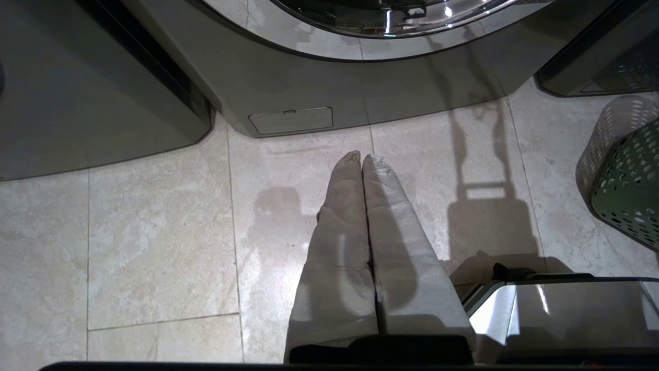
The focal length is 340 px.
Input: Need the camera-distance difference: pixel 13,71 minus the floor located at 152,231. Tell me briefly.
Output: Looks like -13.5in.
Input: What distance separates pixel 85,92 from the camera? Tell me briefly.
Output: Roughly 19.9in.
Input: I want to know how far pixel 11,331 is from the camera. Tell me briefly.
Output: 29.7in.
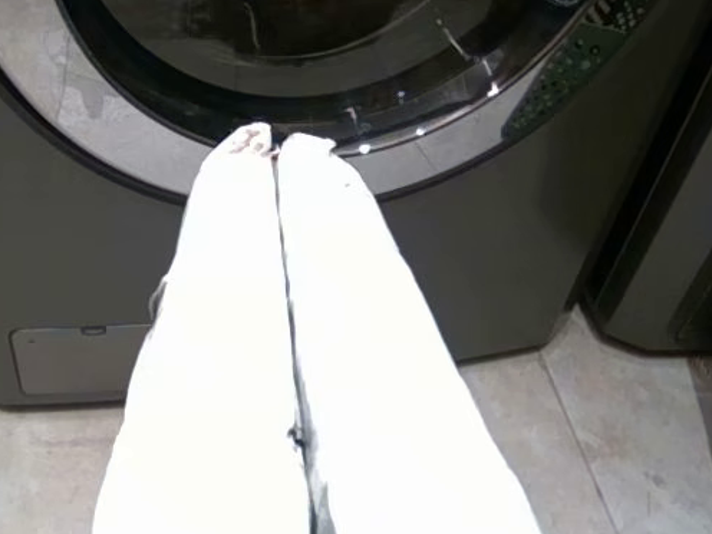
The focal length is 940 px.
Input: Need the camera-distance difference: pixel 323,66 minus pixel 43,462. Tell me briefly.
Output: Looks like -8.2in.
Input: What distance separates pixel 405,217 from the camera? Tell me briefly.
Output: Roughly 34.0in.
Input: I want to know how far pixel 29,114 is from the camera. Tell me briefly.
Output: 26.4in.
